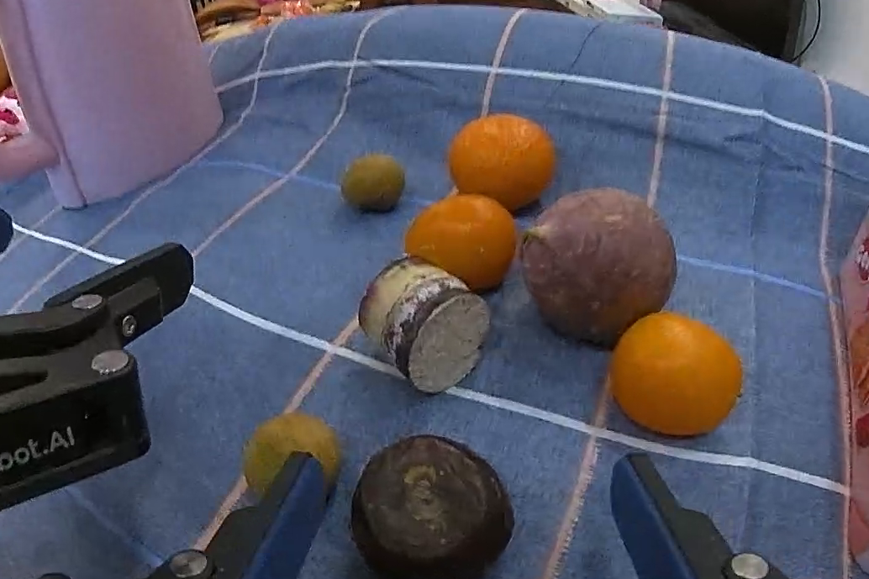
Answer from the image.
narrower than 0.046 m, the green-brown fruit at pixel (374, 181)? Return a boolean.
true
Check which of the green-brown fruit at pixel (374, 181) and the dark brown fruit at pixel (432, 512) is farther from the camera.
the green-brown fruit
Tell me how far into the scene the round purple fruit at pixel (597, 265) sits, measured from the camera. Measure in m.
0.143 m
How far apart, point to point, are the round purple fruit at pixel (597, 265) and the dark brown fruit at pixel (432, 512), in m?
0.081 m
